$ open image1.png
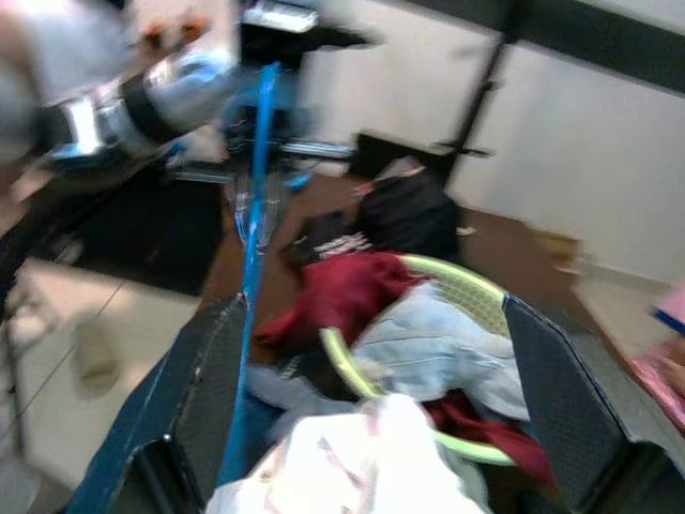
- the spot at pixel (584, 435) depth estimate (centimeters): 7.6
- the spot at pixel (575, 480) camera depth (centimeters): 7.8
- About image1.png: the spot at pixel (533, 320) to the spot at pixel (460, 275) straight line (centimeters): 52.2
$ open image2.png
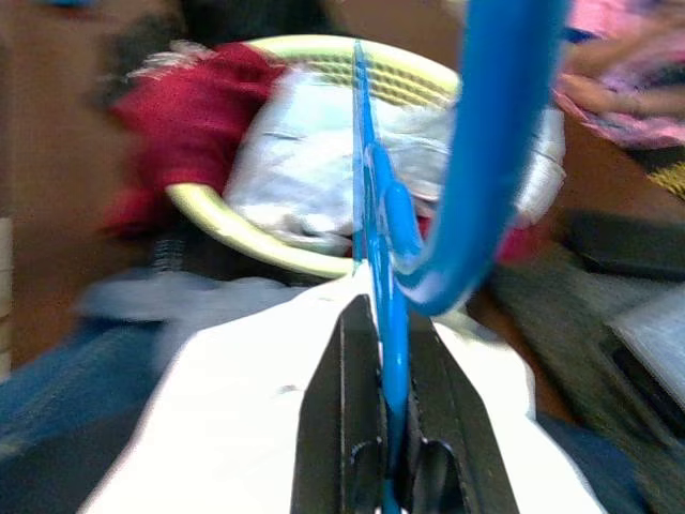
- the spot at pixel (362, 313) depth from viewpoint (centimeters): 8.7
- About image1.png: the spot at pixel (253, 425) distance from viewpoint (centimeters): 40.0
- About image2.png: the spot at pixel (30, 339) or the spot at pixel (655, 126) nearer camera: spot at pixel (30, 339)
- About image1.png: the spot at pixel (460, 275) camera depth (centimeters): 60.3
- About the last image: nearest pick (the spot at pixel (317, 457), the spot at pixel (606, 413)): spot at pixel (317, 457)
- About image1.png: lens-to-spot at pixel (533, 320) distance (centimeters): 9.6
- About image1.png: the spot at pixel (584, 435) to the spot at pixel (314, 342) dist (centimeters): 45.6
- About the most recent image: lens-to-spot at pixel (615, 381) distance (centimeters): 31.1
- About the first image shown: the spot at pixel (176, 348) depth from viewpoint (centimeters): 8.3
